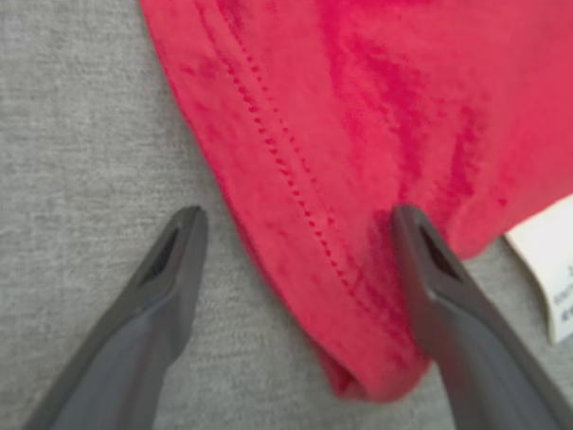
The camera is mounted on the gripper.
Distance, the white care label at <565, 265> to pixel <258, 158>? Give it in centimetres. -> 8.0
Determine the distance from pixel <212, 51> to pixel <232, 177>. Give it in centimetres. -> 2.8
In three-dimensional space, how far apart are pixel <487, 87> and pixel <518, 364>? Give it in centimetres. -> 6.6
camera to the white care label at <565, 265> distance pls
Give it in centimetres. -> 11.4
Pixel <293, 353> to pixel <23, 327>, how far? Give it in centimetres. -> 5.0
